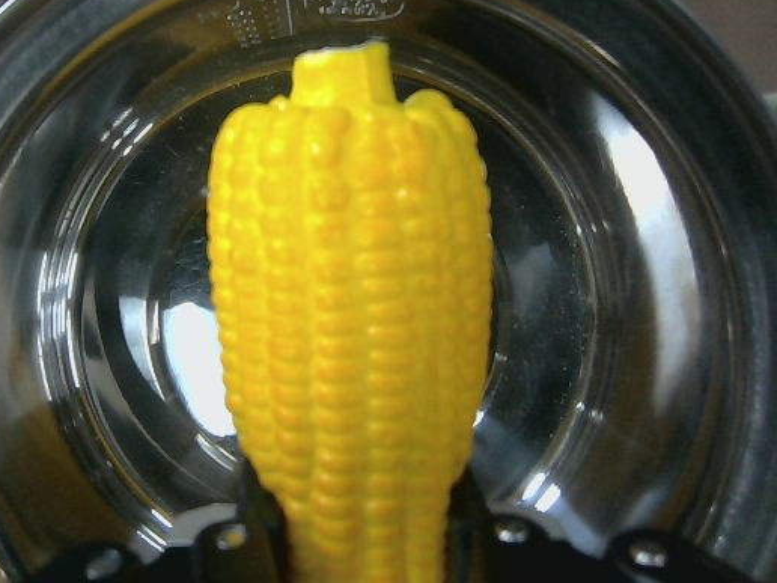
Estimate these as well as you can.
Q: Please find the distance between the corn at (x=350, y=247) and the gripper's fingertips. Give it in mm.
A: About 65mm.
